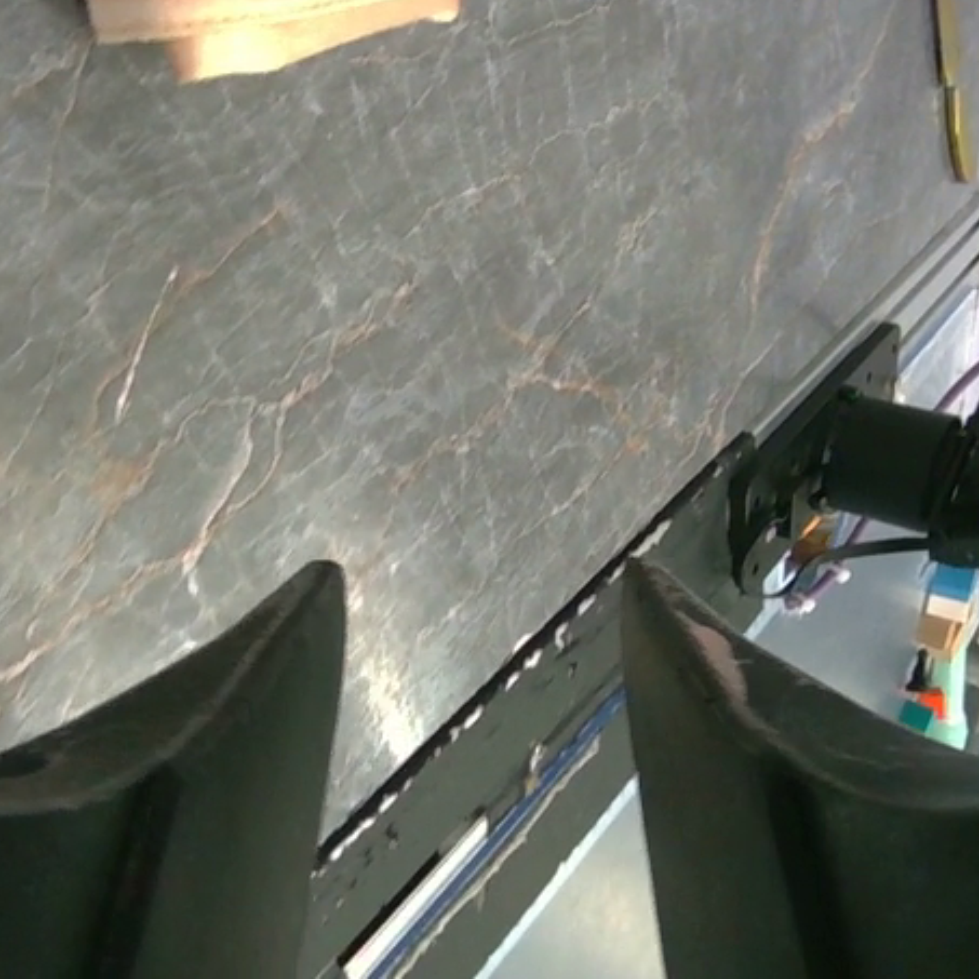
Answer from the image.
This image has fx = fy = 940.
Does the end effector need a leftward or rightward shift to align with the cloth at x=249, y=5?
It's left for the cloth at x=249, y=5.

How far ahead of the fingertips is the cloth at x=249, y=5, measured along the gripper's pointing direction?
7.6 centimeters forward.

